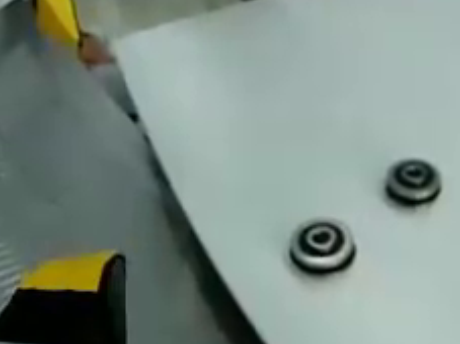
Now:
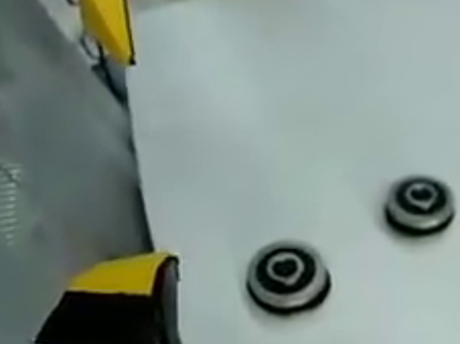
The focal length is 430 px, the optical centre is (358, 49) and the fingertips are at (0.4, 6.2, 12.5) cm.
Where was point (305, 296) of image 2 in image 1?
[337, 259]
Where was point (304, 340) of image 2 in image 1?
[343, 298]
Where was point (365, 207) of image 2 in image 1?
[368, 186]
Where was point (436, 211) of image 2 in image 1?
[427, 185]
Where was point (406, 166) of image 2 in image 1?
[398, 152]
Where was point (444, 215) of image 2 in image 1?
[434, 188]
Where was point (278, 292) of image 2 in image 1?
[316, 256]
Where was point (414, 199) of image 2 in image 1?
[409, 177]
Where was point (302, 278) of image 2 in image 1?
[335, 245]
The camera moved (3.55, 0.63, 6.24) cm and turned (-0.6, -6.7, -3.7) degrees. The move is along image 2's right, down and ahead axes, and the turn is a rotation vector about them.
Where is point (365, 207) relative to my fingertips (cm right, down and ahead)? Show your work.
In image 1: (368, 186)
Lens distortion: small
Without the rotation = (368, 186) rotated by (0.6, 6.7, 3.7) degrees = (410, 184)
Shift in x = 410 - 365 = 45 px
Pixels from centre = 410 - 358 = 52 px
Depth = (focal length * move right - pixels from centre * move ahead) / shift = (430 * 3.55 - 52 * 6.24) / 45 = (1526.5 - 324.48) / 45 = 1202.02 / 45 = 26.7 cm
Right of the camera ≈ 0.5 cm
Down from the camera ≈ 10.3 cm
From the fingertips = (right, down, depth) - fingertips = (0.5, 10.3, 26.7) - (0.4, 6.2, 12.5) = (0.1, 4.1, 14.2) cm
If I closed now, would that point be between the fingertips? no
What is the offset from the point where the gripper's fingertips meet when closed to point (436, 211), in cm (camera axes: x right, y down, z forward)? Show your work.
In image 1: (427, 185)
Lens distortion: large, but it has little effect on this depth
Without the rotation = (427, 185) rotated by (0.6, 6.7, 3.7) degrees = (470, 189)
Shift in x = 470 - 436 = 34 px
Pixels from centre = 470 - 358 = 112 px
Depth = (focal length * move right - pixels from centre * move ahead) / shift = (430 * 3.55 - 112 * 6.24) / 34 = (1526.5 - 698.88) / 34 = 827.62 / 34 = 24.3 cm
Right of the camera ≈ 4.7 cm
Down from the camera ≈ 9.8 cm
From the fingertips = (right, down, depth) - fingertips = (4.7, 9.8, 24.3) - (0.4, 6.2, 12.5) = (4.3, 3.6, 11.8) cm
If I closed now, would that point be between the fingertips? no
